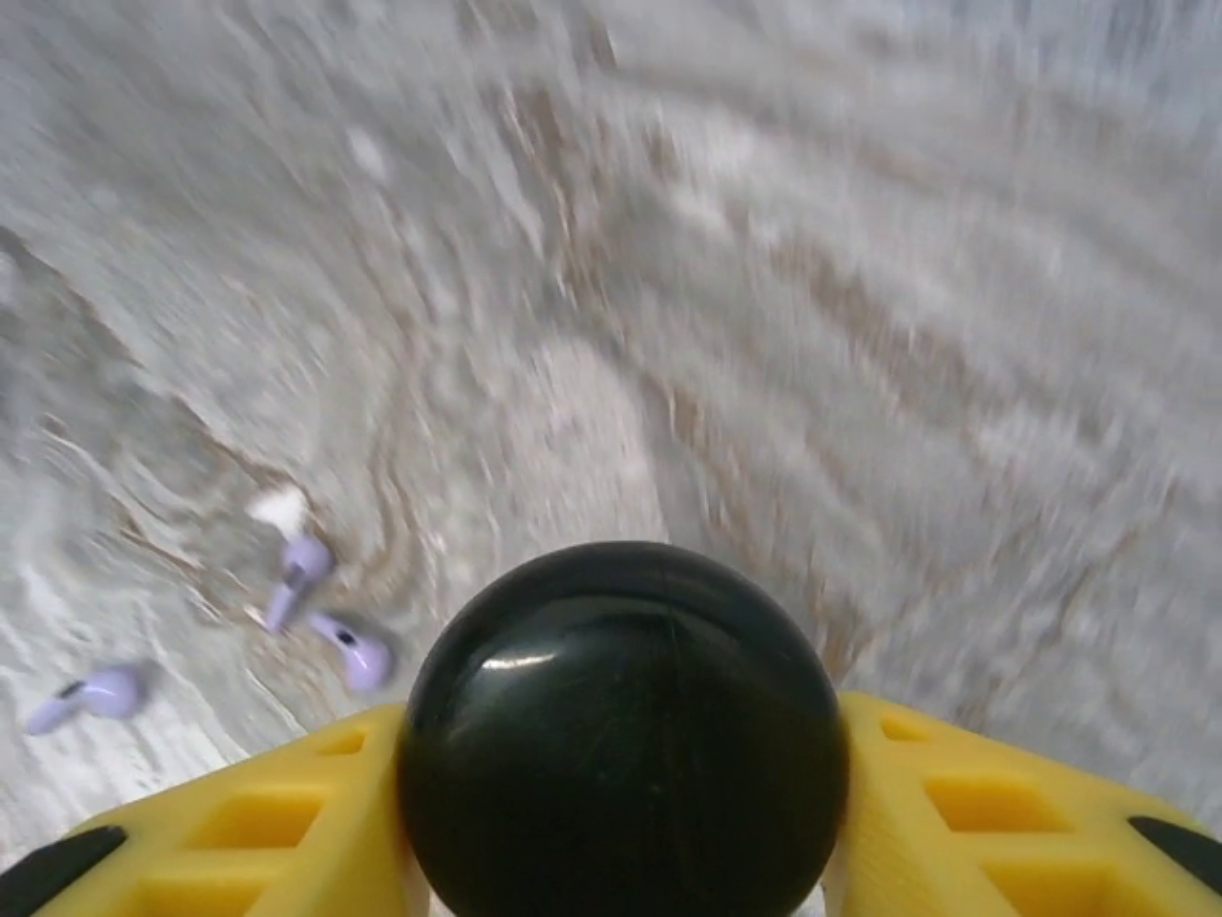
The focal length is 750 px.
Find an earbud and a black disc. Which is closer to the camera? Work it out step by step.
Earbud: at (107, 692), depth ≈ 22.4 cm
Black disc: at (625, 736), depth ≈ 7.3 cm
Compare the depths: 7.3 < 22.4
Closer: black disc
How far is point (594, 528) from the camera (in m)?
0.27
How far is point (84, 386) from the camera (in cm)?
28.2
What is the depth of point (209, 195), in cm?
32.8
